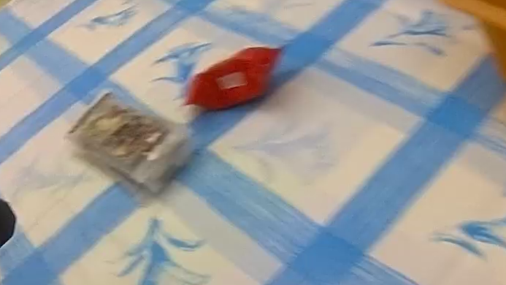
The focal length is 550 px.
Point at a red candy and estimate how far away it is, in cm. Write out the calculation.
Location: (234, 81)
Edge pixels: (191, 104), (276, 60)
Size in pixels = sqrt((276 - 191)^2 + (104 - 60)^2) = 96 px
Physical size: about 5.7 cm
Distance = focal length * physical size / size in pixels = 550 * 5.7 / 96 = 32.7 cm
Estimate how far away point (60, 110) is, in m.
0.372
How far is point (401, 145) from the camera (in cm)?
28.8
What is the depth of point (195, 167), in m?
0.309
